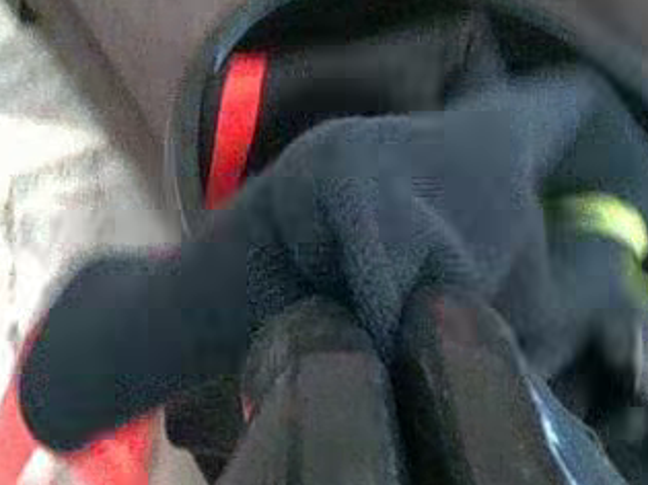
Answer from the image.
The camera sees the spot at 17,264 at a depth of 96.7 centimetres.
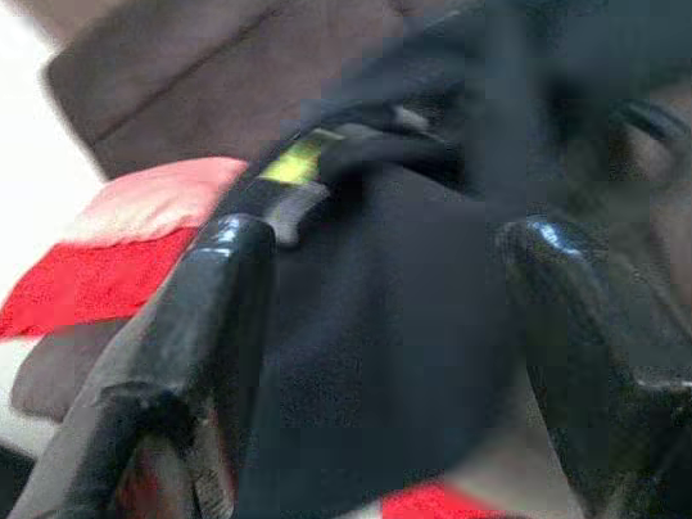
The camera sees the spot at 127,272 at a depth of 98.7 centimetres.
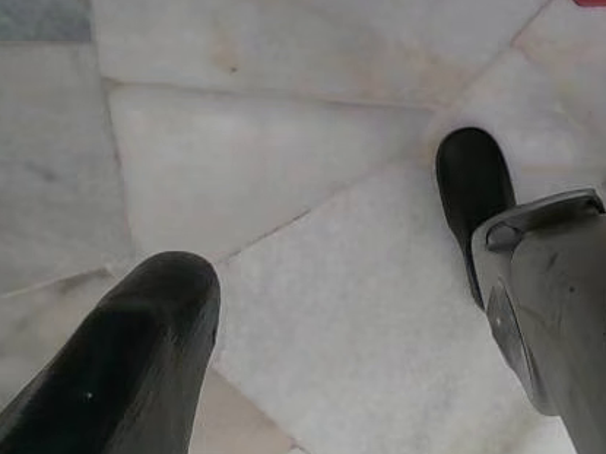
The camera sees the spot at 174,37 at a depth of 61.4 centimetres.
